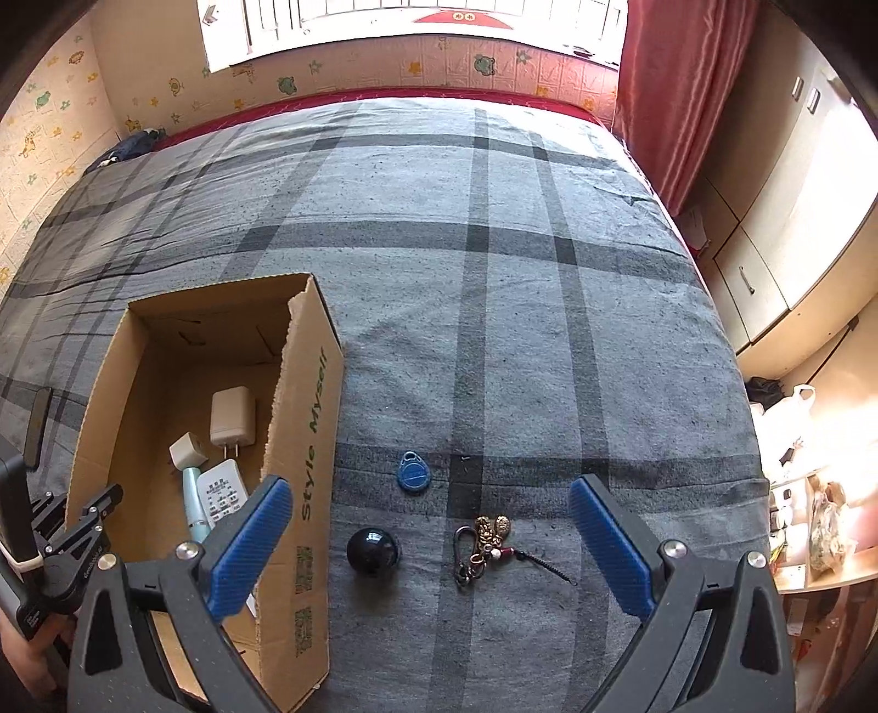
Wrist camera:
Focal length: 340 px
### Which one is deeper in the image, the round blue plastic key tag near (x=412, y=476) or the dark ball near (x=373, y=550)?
The round blue plastic key tag.

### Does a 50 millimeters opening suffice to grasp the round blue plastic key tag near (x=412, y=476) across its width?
Yep.

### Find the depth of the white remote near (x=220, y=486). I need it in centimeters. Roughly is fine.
24 centimeters.

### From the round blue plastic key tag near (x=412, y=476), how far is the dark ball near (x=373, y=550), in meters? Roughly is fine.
0.07 meters.

